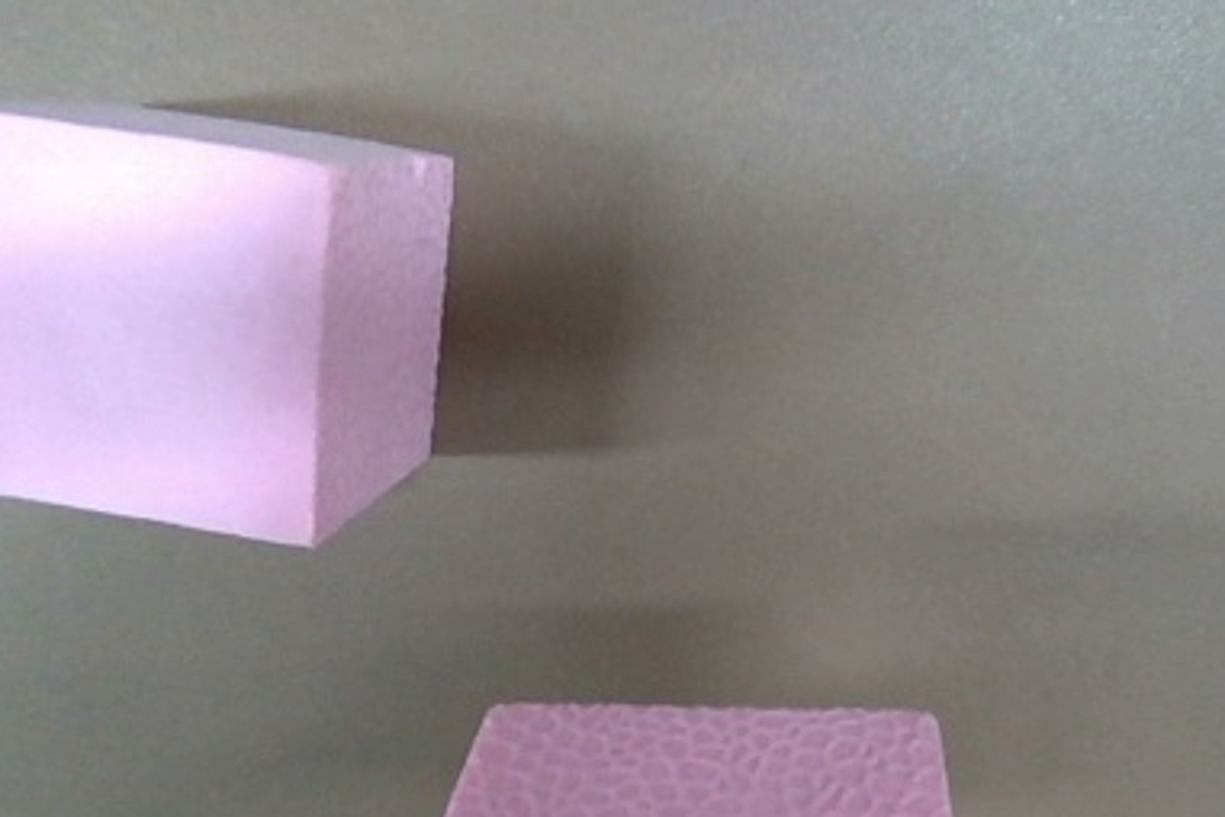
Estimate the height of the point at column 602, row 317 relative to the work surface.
Its height is 0 millimetres.

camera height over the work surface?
The camera is at 235 millimetres.

